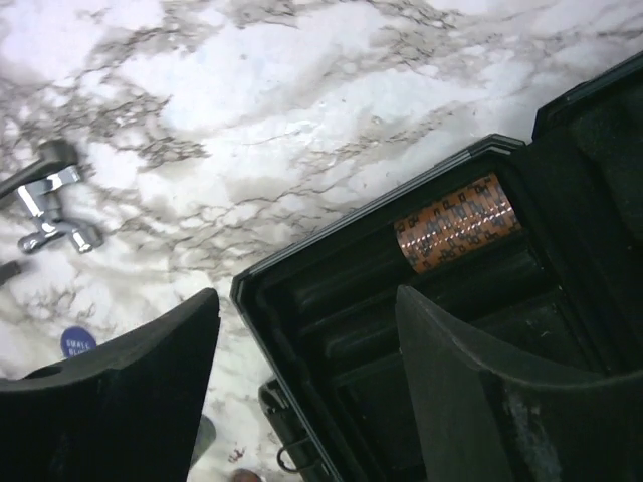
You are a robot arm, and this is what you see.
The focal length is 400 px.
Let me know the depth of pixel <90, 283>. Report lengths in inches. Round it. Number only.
15
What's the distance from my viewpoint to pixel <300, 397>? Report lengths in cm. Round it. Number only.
29
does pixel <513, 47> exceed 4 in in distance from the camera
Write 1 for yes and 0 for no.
1
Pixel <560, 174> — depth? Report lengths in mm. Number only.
201
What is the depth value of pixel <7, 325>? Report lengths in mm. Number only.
444
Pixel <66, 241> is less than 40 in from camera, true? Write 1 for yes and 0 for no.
1
